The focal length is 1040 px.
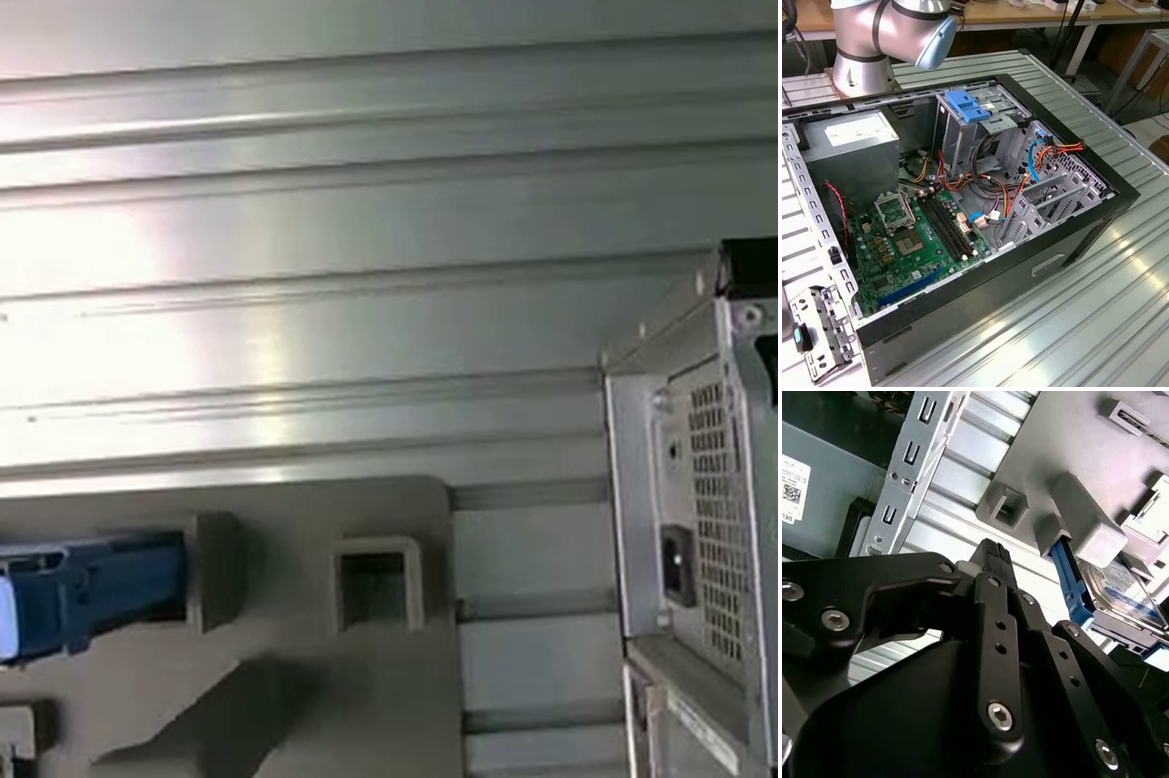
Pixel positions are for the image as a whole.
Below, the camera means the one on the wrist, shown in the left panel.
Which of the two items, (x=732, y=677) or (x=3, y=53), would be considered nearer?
(x=732, y=677)

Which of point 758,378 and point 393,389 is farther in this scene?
point 393,389

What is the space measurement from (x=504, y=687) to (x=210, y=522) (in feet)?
0.388

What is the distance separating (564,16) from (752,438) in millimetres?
237

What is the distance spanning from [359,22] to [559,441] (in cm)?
16.9

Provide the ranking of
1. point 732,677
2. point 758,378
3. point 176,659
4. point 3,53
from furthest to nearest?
1. point 3,53
2. point 176,659
3. point 732,677
4. point 758,378

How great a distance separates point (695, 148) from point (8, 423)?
0.876 feet

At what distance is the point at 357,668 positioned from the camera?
360mm

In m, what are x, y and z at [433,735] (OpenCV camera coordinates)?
(0.016, 0.121, 0.357)

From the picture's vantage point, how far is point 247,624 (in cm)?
36.4

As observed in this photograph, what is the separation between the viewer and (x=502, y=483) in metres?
0.368

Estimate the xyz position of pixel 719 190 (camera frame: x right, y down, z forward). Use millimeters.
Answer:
(120, -72, 372)

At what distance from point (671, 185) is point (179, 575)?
0.219 m

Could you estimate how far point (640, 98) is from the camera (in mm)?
377

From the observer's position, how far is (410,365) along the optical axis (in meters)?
0.374

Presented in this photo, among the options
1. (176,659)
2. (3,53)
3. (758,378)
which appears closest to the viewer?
(758,378)

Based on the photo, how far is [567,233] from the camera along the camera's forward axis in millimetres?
374

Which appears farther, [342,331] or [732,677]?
[342,331]

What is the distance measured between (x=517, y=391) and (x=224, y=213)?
0.406ft

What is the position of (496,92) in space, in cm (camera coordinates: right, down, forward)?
(3.9, -10.7, 38.0)

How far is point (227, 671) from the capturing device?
1.187 ft

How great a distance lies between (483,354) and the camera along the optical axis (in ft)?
1.221

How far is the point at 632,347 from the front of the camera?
1.014 feet
